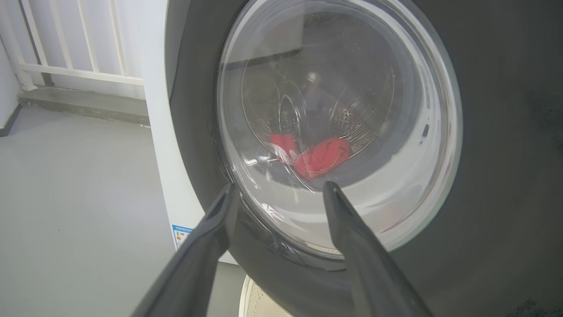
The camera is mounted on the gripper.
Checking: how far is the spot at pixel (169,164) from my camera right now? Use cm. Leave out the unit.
42.0

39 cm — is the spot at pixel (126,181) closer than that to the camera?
No

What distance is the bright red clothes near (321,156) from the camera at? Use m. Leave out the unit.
0.437

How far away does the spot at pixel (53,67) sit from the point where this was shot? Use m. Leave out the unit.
0.974

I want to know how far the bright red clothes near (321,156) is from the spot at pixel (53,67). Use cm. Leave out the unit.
139.9

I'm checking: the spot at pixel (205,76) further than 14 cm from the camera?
Yes

